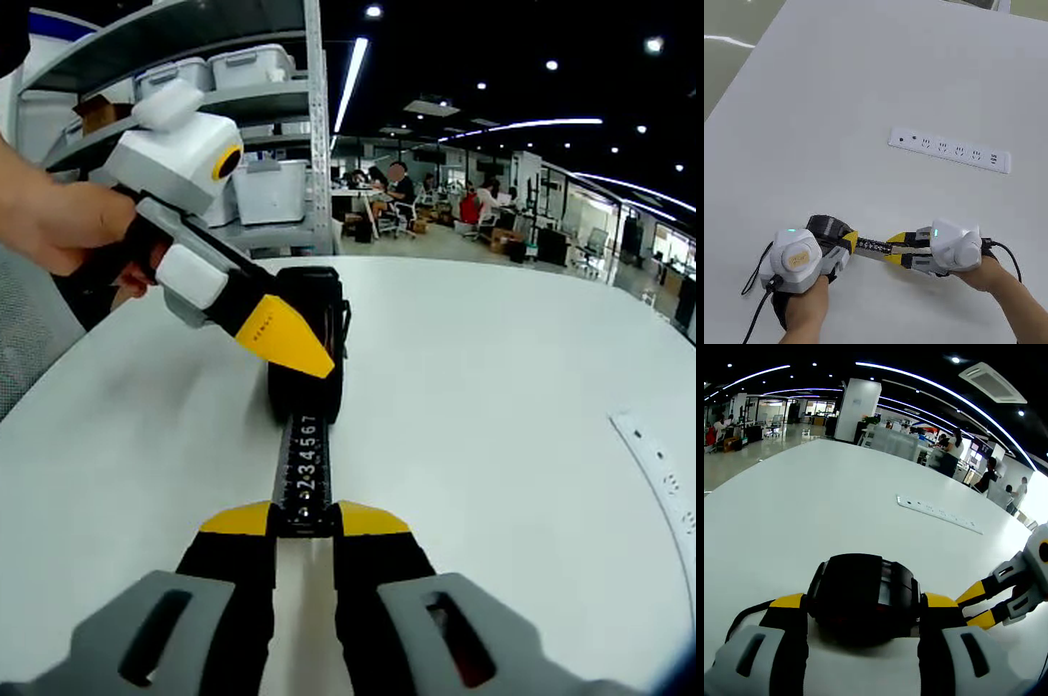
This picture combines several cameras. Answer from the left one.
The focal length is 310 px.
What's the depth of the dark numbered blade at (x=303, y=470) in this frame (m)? 0.129 m
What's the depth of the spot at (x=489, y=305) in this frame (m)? 0.382 m
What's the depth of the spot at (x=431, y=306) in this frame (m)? 0.363 m
